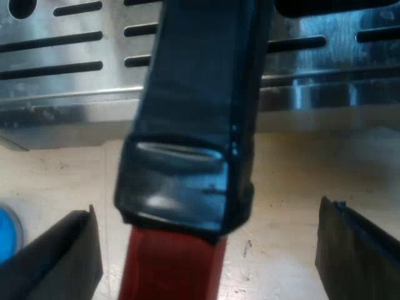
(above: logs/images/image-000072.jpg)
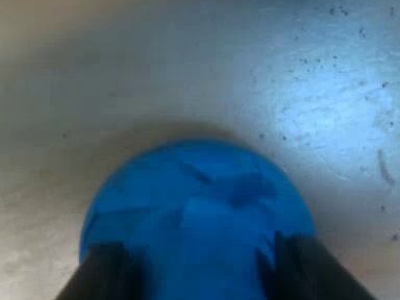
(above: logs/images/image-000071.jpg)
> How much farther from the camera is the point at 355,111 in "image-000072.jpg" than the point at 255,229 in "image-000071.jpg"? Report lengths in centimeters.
6.3cm
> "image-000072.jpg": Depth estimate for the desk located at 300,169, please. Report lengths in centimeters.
Around 22.0cm
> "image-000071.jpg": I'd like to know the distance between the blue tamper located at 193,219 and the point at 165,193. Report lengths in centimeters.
Around 0.9cm
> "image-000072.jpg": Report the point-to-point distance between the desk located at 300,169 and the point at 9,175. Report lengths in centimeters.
Around 20.4cm
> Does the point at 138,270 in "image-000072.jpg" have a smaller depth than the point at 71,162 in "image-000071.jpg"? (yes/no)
Yes
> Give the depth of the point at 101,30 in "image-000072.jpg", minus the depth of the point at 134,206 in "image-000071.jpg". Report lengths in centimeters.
8.7cm
